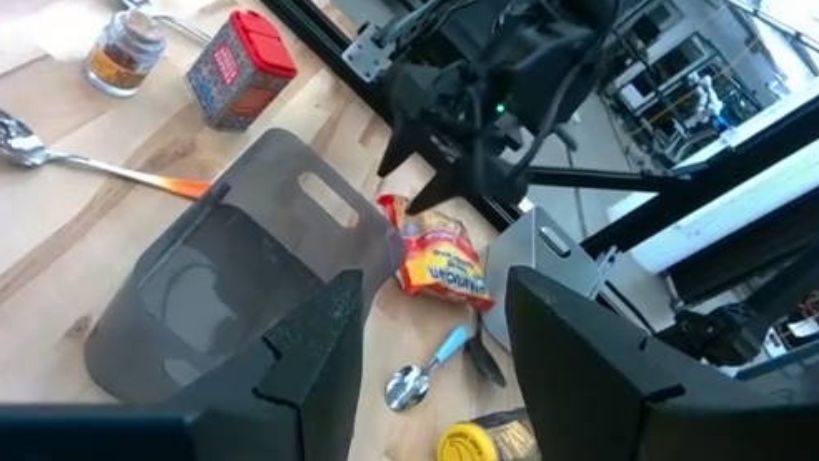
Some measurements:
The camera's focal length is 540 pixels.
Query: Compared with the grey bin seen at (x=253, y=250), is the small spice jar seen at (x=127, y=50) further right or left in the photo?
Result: Left.
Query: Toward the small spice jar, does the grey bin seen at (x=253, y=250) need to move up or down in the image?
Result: Up.
